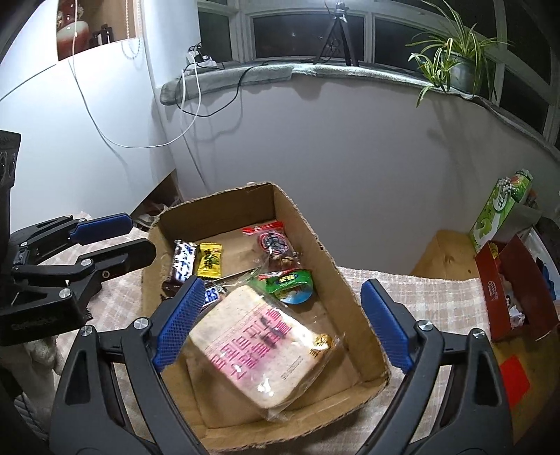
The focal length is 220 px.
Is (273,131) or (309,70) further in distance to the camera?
(273,131)

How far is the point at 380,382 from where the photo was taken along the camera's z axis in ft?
0.358

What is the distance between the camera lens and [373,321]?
0.298 ft

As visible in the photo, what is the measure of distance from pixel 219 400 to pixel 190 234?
20.9 centimetres

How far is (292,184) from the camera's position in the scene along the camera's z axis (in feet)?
2.096

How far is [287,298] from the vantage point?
0.650ft

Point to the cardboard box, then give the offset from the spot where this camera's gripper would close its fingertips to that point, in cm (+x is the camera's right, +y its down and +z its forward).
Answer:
[329, 259], offset (4.1, -0.3, 5.4)

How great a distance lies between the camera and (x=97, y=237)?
0.421 ft

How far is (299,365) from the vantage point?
137mm

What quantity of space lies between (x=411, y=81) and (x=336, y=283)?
0.480 meters

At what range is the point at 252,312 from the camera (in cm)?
17.6

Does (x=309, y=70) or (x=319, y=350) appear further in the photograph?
(x=309, y=70)

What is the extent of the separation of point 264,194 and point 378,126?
1.203 feet

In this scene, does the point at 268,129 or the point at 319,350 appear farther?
the point at 268,129

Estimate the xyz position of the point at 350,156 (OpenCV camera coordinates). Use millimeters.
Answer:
(181, -169, 529)

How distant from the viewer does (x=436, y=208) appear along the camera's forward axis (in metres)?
0.545

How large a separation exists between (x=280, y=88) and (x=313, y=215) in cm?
40.6

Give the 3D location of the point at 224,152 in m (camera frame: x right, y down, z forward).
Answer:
(-0.177, -0.212, 0.627)
